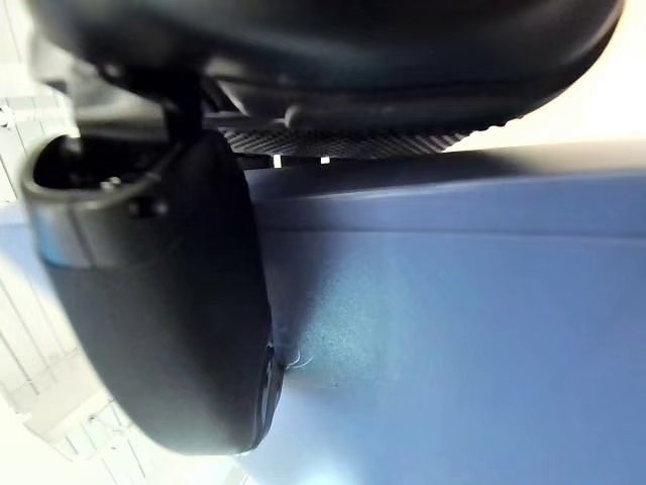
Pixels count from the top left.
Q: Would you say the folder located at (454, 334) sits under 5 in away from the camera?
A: Yes.
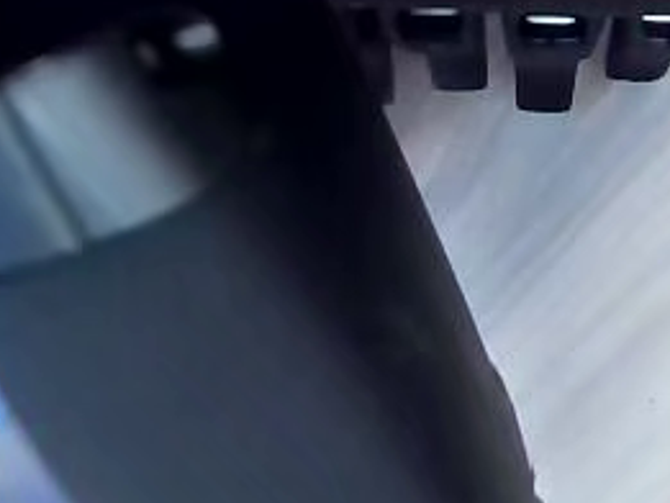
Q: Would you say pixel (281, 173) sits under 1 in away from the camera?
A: No.
